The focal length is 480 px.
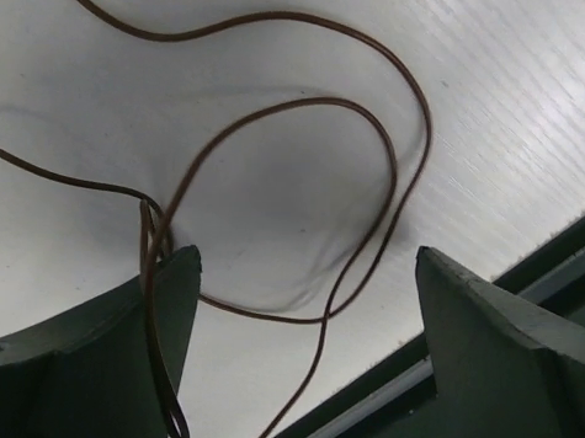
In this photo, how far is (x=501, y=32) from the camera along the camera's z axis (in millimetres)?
113

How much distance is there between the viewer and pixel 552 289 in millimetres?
180

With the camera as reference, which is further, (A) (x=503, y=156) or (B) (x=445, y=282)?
(A) (x=503, y=156)

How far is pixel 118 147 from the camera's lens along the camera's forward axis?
12.8 centimetres

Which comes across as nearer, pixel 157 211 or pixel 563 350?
pixel 563 350

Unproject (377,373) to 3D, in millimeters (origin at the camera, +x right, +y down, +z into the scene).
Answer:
(36, 66, 207)

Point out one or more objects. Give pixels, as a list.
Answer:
- thin dark-brown cable (286, 15)

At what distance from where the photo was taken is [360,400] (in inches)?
8.66

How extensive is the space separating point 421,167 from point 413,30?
4.1 centimetres

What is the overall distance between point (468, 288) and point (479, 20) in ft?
0.207

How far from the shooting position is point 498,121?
0.423 feet

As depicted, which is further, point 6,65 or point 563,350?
point 6,65

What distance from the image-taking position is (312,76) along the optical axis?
0.118m

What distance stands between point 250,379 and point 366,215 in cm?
9.5

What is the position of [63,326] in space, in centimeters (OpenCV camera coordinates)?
(-4.0, 1.9, 8.7)

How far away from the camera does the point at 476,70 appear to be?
0.390 feet

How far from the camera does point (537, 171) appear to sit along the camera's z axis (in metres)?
0.141

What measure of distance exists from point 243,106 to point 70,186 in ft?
0.178
